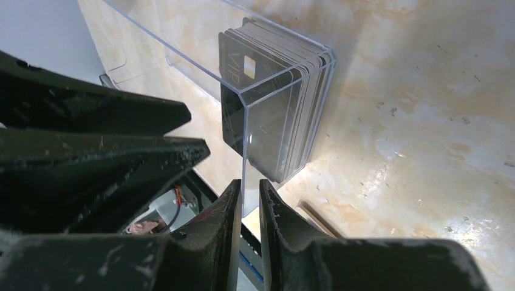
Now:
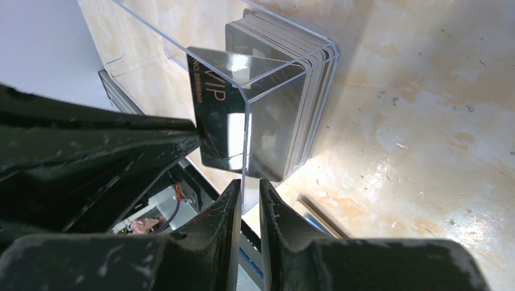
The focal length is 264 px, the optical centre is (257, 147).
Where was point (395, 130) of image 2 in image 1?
[394, 140]
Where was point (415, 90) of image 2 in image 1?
[413, 102]
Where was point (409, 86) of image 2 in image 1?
[407, 98]
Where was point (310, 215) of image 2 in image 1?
[310, 220]
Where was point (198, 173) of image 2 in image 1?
[198, 177]
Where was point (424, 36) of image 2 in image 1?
[421, 51]
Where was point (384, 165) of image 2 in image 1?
[383, 173]
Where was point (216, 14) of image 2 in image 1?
[218, 24]
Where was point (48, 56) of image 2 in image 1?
[49, 61]
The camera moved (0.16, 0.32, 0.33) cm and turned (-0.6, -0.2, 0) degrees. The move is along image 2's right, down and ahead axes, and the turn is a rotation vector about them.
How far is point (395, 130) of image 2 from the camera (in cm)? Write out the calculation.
Match in image 1: (394, 140)
Lens distortion: small
Without the rotation = (394, 140) rotated by (0.6, 0.2, 0) degrees = (395, 137)
Disparity in y = 137 - 130 = 7 px, too small to triangulate
Depth ≈ 12.6 cm
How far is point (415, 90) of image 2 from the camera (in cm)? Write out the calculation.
Match in image 1: (413, 102)
Lens distortion: small
Without the rotation = (413, 102) rotated by (0.6, 0.2, 0) degrees = (415, 99)
Disparity in y = 99 - 90 = 9 px, too small to triangulate
Depth ≈ 11.0 cm
